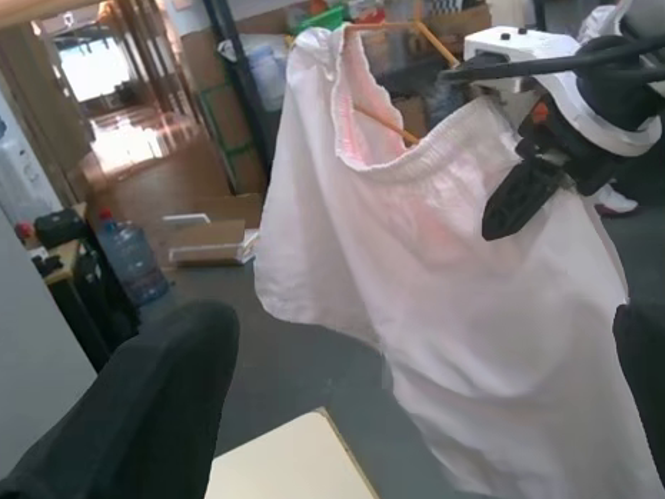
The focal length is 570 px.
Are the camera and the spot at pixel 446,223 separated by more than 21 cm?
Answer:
yes
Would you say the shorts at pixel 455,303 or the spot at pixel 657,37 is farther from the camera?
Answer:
Between the spot at pixel 657,37 and the shorts at pixel 455,303, the one that lies farther from the camera is the shorts at pixel 455,303.
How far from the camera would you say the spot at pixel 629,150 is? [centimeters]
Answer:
From the lens, the spot at pixel 629,150 is about 28.9 cm away.
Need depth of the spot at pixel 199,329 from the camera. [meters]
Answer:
The camera is separated from the spot at pixel 199,329 by 0.087 m.
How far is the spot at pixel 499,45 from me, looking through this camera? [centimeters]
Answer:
Relative to the camera, the spot at pixel 499,45 sits at a depth of 31.4 cm.
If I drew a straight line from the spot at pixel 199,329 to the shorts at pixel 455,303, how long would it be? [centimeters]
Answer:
The vector from the spot at pixel 199,329 to the shorts at pixel 455,303 has a length of 37.2 cm.
